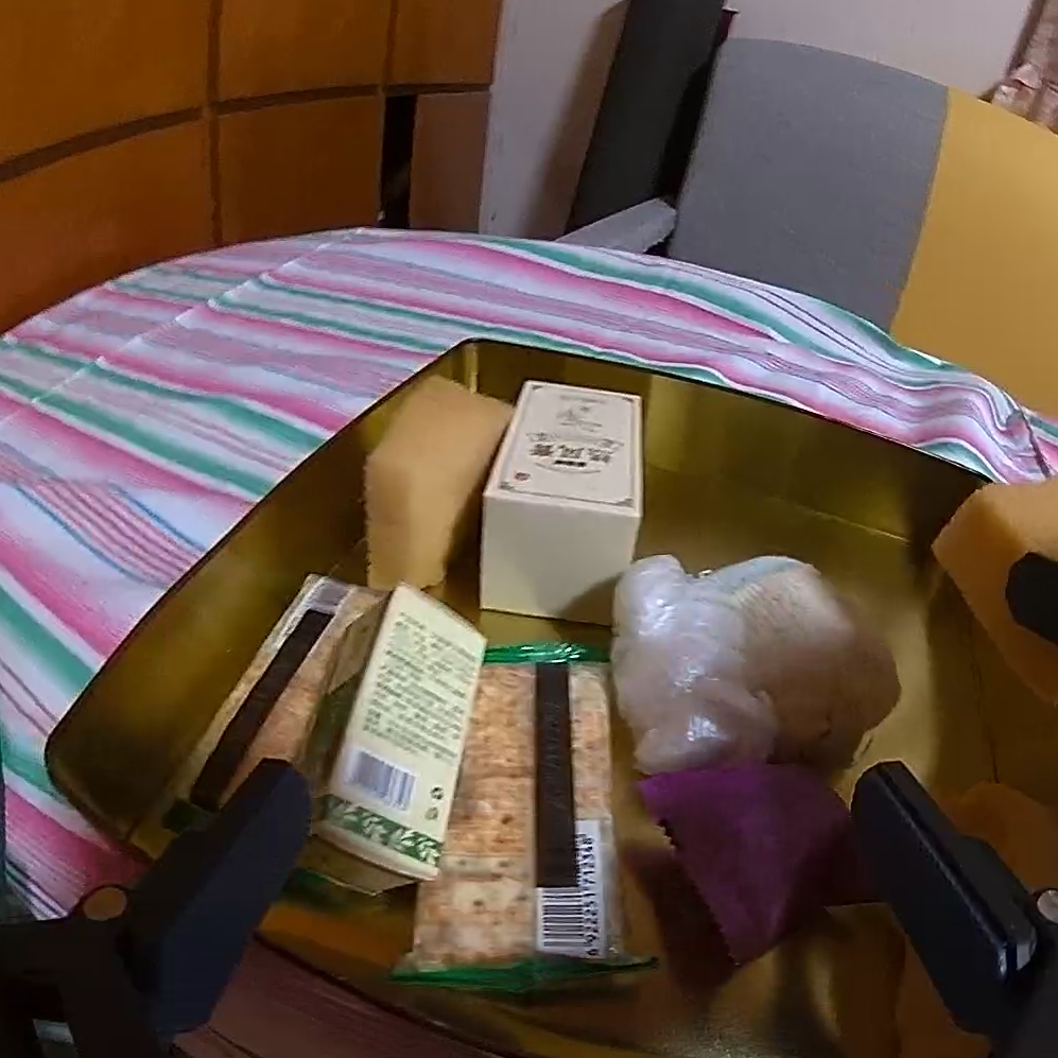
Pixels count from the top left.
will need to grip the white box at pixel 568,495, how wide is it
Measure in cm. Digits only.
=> 5.1
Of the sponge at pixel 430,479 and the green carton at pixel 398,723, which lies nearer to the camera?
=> green carton
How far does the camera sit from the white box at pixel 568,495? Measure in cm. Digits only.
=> 21.1
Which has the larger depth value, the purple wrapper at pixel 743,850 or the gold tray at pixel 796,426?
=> gold tray
